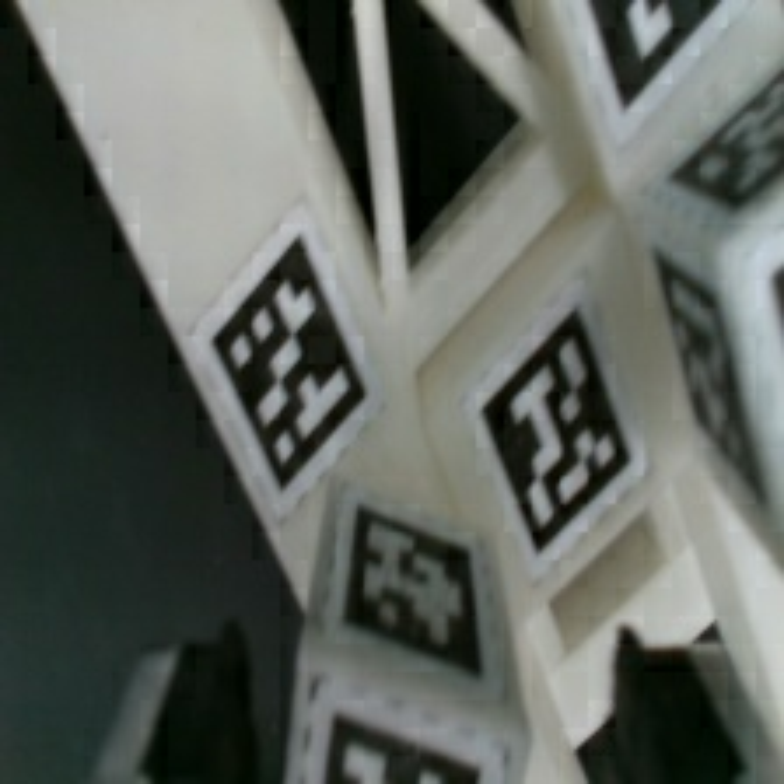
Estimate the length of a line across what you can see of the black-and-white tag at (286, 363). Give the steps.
True span ≈ 2.6 cm
Edge pixels: (220, 391), (360, 334)
Span in the image = √((360 − 220)² + (391 − 334)²) = 151 px
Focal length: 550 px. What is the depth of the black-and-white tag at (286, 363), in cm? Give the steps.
Distance = focal length × true span ÷ span in the image = 550 × 2.6 ÷ 151 = 9.5 cm
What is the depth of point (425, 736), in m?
0.077
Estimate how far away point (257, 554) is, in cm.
21.5
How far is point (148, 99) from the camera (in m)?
0.091
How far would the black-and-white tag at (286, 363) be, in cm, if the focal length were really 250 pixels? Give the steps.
Distance = focal length × true span ÷ span in the image = 250 × 2.6 ÷ 151 = 4.3 cm
